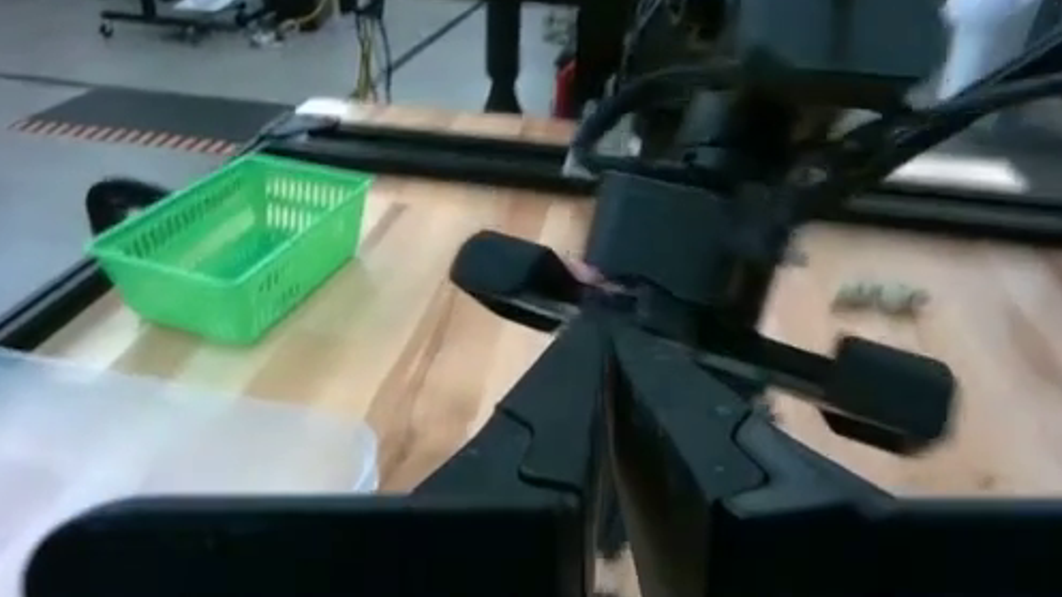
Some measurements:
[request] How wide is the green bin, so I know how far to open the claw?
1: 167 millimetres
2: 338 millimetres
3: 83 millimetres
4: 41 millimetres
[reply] 1
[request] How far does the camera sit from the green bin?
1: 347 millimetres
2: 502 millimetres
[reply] 2
